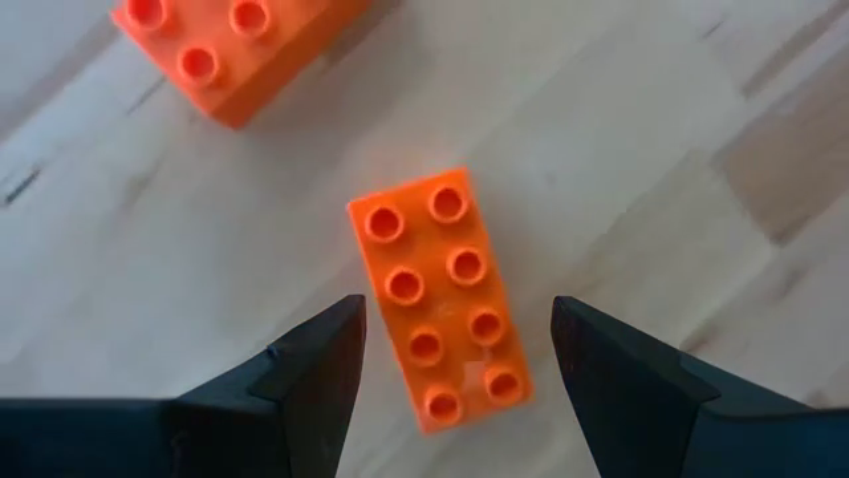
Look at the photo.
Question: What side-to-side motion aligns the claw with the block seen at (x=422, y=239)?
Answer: Left 0.011 m.

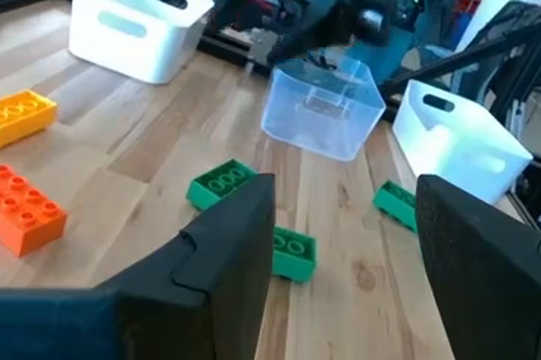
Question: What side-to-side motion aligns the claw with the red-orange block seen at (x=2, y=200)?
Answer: Left 0.204 m.

